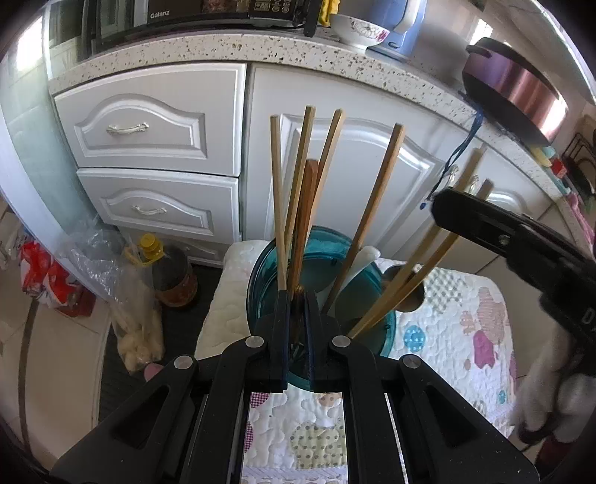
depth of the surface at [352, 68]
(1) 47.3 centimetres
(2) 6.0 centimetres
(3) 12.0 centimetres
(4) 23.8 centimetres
(4) 23.8 centimetres
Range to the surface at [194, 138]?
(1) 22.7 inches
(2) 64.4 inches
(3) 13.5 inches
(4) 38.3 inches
(3) 13.5 inches
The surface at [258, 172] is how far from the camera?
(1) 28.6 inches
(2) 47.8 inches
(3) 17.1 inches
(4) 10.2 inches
(3) 17.1 inches
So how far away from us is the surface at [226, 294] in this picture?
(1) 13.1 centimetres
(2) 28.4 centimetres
(2) 28.4 centimetres
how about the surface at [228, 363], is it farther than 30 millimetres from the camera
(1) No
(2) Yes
(2) Yes
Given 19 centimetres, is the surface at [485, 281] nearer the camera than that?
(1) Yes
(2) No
(2) No
